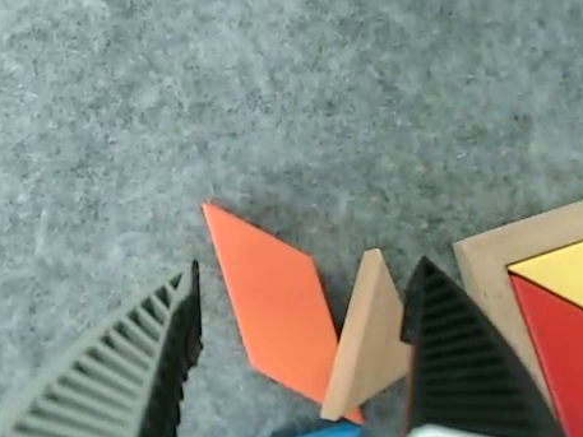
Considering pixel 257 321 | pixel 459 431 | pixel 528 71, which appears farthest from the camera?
pixel 528 71

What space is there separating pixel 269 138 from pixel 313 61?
2.7 cm

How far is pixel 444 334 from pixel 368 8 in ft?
0.369

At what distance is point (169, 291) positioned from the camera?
11.3cm

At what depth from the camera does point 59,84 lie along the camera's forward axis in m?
0.168

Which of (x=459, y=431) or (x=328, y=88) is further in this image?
(x=328, y=88)

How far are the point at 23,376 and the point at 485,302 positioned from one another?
13.3cm

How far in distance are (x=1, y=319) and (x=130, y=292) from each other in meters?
0.037

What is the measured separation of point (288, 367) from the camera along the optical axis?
158 mm

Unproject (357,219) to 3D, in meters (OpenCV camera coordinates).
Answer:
(0.020, 0.000, 0.172)

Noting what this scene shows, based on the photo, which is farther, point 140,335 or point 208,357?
point 208,357

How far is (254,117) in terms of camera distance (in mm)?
172

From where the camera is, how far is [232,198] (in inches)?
6.67

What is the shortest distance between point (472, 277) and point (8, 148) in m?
0.140

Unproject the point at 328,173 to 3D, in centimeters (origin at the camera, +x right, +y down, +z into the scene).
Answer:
(1.1, -1.3, 17.2)

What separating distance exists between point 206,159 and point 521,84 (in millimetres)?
99

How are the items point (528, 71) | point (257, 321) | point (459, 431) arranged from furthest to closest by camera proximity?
point (528, 71) → point (257, 321) → point (459, 431)

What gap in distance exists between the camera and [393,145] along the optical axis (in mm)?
175

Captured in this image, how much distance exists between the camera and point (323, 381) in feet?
0.520

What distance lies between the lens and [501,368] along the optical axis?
9.5 centimetres

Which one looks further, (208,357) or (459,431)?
(208,357)

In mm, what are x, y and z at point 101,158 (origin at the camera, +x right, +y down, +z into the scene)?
(-56, -18, 167)

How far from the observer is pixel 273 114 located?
17.3 cm
